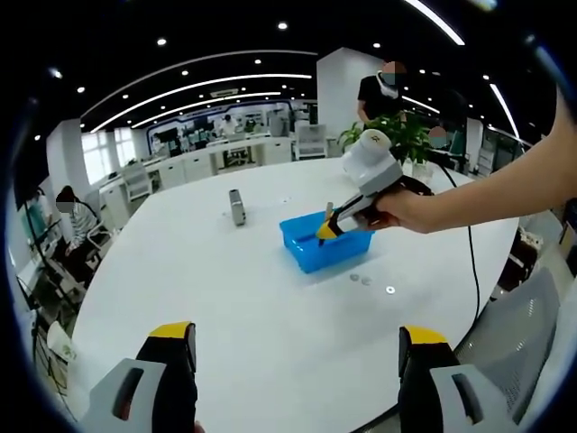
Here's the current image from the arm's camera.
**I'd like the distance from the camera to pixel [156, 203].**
Roughly 71.9 centimetres

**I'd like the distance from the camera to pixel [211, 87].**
Roughly 371.9 centimetres

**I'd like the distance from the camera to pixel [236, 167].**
Roughly 429.2 centimetres

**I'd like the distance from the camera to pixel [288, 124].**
Roughly 313.7 centimetres

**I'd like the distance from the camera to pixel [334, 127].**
Roughly 302.3 centimetres

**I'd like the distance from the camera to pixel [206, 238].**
Roughly 45.3 centimetres

